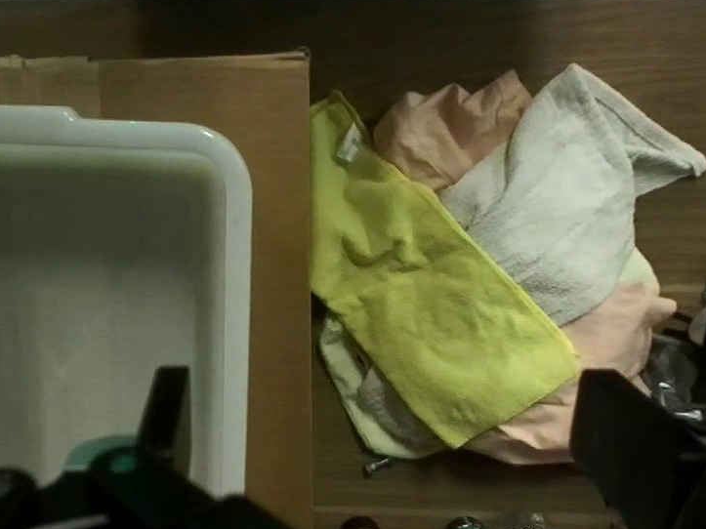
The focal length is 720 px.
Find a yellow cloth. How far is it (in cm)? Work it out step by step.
Location: (470, 350)
Edge pixels: (349, 329), (459, 227)
Span in pixels = √((459 - 349)² + (329 - 227)²) = 150 px
Actual span ≈ 14.9 cm
Depth = focal length × actual span / span in pixels = 720 × 14.9 / 150 = 71.5 cm
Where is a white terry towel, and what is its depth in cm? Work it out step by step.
Location: (540, 201)
Edge pixels: (501, 268), (648, 117)
Span in pixels = √((648 - 501)² + (268 - 117)²) = 211 px
Actual span ≈ 20.4 cm
Depth = focal length × actual span / span in pixels = 720 × 20.4 / 211 = 69.6 cm
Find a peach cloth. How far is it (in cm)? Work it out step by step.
Location: (444, 128)
Edge pixels: (396, 167), (510, 71)
Span in pixels = √((510 - 396)² + (167 - 71)²) = 149 px
Actual span ≈ 14.0 cm
Depth = focal length × actual span / span in pixels = 720 × 14.0 / 149 = 67.7 cm
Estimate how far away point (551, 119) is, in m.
0.691
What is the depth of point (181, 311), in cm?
45.2
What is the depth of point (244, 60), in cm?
45.4
